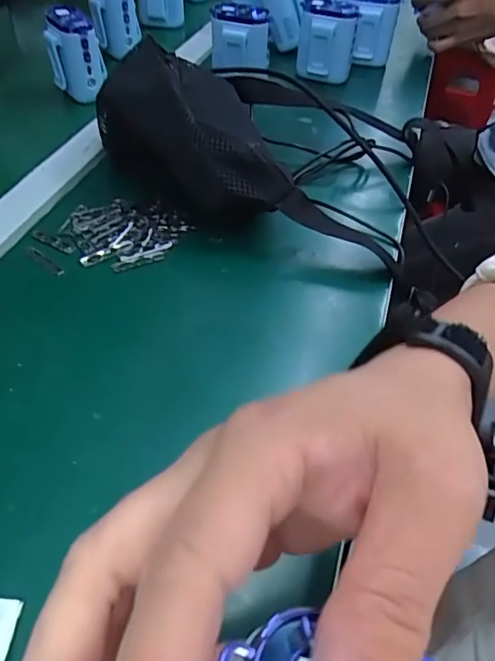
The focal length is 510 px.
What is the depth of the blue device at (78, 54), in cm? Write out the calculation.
Opposite edges: (63, 4), (86, 103)
True span ≈ 11.7 cm
Span in pixels = √((86 - 63)² + (103 - 4)²) = 102 px
Depth = focal length × true span / span in pixels = 510 × 11.7 / 102 = 58.5 cm
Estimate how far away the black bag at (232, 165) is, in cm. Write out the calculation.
Opposite edges: (106, 151), (391, 256)
True span ≈ 27.8 cm
Span in pixels = √((391 - 106)² + (256 - 151)²) = 304 px
Depth = focal length × true span / span in pixels = 510 × 27.8 / 304 = 46.6 cm
